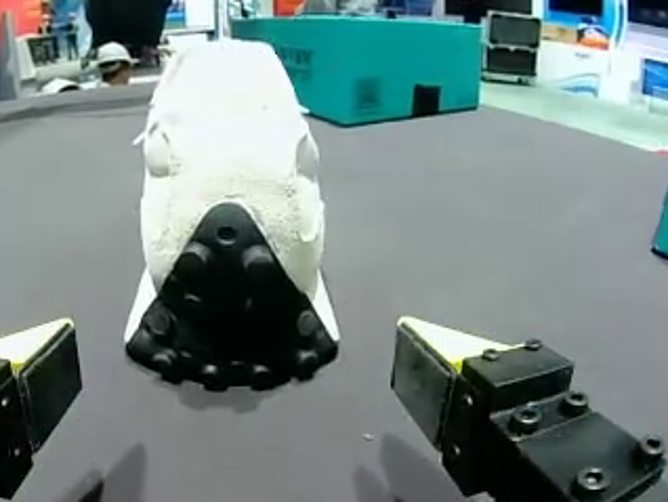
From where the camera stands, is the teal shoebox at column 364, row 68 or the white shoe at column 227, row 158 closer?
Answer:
white shoe
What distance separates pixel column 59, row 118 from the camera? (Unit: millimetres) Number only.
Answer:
581
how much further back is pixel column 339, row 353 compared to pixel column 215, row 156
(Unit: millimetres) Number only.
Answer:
52
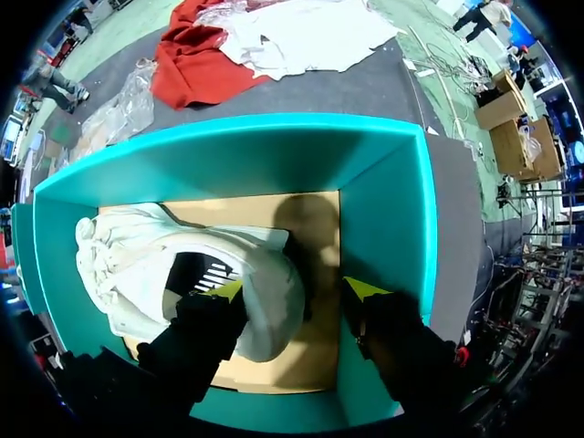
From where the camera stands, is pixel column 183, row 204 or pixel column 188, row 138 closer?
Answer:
pixel column 188, row 138
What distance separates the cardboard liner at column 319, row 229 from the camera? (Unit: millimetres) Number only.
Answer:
194
